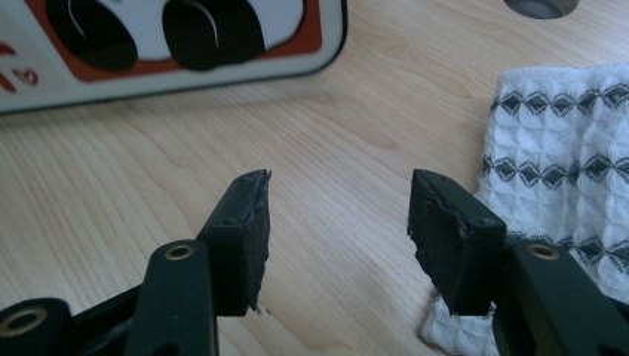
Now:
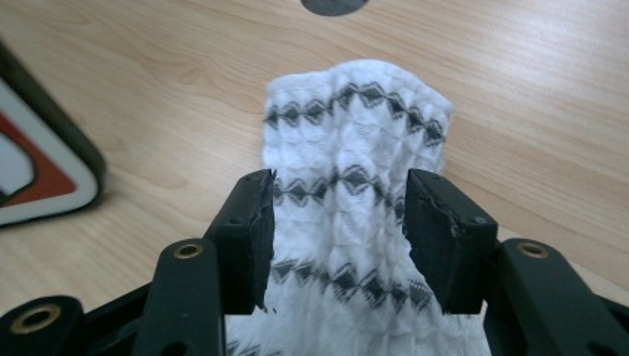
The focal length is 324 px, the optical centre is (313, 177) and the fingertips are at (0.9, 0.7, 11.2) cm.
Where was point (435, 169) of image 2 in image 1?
out of view
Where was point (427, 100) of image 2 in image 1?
out of view
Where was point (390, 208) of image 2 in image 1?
out of view
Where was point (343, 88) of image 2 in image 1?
[611, 87]
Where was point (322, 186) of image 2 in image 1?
[555, 172]
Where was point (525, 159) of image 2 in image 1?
out of view
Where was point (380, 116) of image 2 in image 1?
out of view
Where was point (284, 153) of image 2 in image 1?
[519, 136]
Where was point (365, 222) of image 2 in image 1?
out of view
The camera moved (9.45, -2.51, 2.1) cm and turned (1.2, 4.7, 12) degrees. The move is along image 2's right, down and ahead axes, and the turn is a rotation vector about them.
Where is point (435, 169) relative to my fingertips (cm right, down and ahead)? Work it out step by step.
Match in image 1: out of view, so can't triangulate
Depth: about 12.6 cm
Right of the camera = (x - centre x) * depth / focal length = (435 - 313) * 12.6 / 324 = 4.7 cm
Down from the camera = (y - centre y) * depth / focal length = (169 - 177) * 12.6 / 324 = -0.3 cm
From the fingertips = (right, down, depth) - fingertips = (4.7, -0.3, 12.6) - (0.9, 0.7, 11.2) = (3.8, -1.0, 1.4) cm
Is that point where the fingertips would close? no
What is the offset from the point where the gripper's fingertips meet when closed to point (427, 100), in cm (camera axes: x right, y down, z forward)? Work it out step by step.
Match in image 1: out of view, so can't triangulate
Depth: about 12.0 cm
Right of the camera = (x - centre x) * depth / focal length = (427 - 313) * 12.0 / 324 = 4.2 cm
Down from the camera = (y - centre y) * depth / focal length = (100 - 177) * 12.0 / 324 = -2.9 cm
From the fingertips = (right, down, depth) - fingertips = (4.2, -2.9, 12.0) - (0.9, 0.7, 11.2) = (3.3, -3.6, 0.8) cm
Is that point where the fingertips would close? no
